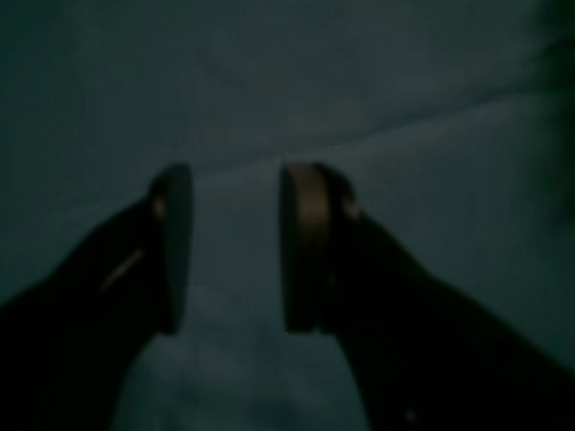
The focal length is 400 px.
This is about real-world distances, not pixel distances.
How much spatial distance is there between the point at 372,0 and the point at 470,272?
12.2 cm

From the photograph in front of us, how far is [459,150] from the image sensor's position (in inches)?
6.70

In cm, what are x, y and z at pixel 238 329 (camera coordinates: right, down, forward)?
(-2.3, 5.2, 17.9)

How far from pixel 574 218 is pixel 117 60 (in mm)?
211

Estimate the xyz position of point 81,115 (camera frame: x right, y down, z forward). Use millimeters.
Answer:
(-104, -50, 191)

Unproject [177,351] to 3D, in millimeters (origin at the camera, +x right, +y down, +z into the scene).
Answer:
(-52, 65, 182)

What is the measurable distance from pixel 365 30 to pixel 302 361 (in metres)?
0.147

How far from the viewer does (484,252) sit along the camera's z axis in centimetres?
16.8

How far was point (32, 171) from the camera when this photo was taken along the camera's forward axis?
19.4 cm

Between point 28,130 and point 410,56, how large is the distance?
7.40 inches

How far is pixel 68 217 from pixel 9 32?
0.344 feet

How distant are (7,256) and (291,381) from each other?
159 millimetres

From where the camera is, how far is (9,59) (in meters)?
0.198

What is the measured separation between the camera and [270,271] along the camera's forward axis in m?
0.178

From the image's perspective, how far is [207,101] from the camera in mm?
184

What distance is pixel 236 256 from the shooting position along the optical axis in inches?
7.08

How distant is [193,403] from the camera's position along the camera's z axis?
0.592 ft

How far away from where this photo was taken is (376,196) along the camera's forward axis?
0.173 metres
